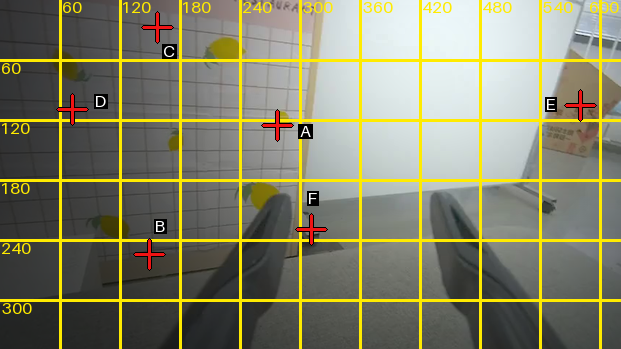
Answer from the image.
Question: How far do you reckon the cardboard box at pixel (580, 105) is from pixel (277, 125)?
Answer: Around 260.5 cm.

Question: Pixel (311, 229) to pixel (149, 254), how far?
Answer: Around 41.6 cm.

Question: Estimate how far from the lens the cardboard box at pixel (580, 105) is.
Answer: Around 238.8 cm.

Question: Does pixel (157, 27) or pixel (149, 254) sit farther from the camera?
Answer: Pixel (149, 254).

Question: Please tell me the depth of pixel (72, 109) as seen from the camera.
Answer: Around 69.0 cm.

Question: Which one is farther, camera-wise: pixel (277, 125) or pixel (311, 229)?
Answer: Pixel (311, 229).

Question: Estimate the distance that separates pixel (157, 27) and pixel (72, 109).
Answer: Around 21.9 cm.

